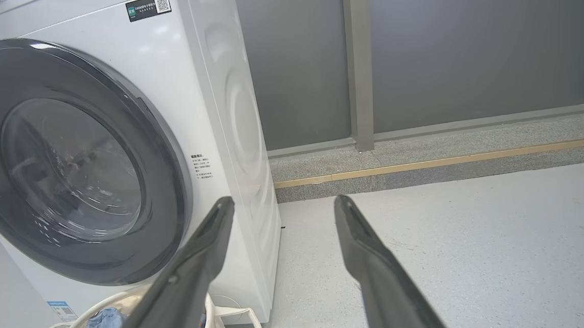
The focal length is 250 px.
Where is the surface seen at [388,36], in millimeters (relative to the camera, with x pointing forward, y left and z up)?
(1448, -528, 703)

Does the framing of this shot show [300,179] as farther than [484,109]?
No

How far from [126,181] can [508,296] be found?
980 mm

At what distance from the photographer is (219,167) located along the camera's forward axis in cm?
47.5

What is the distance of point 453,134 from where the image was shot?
1.511m

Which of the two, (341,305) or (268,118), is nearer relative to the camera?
(341,305)

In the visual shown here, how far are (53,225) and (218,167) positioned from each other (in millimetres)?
444

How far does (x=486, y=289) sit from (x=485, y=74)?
1351 mm

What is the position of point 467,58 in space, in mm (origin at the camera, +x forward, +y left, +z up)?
(1481, -997, 601)

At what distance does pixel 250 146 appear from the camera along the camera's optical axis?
0.700 meters

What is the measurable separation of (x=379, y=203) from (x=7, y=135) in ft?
3.993

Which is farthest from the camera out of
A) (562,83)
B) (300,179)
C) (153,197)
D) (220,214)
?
(562,83)

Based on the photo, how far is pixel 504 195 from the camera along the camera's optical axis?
1.067 m

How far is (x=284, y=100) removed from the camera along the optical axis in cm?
148.3

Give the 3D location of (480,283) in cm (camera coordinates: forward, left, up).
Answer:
(68.3, -53.8, -33.9)

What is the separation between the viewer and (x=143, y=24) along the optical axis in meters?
0.394

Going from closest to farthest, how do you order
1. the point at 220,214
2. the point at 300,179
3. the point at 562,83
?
the point at 220,214, the point at 300,179, the point at 562,83

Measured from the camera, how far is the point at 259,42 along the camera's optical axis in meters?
1.369

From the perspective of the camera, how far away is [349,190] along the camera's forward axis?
1.245 m

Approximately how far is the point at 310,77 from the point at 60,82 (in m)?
1.201

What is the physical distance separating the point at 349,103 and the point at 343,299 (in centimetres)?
112.1

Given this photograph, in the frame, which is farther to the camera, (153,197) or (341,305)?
(341,305)

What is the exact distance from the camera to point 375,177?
1.225m
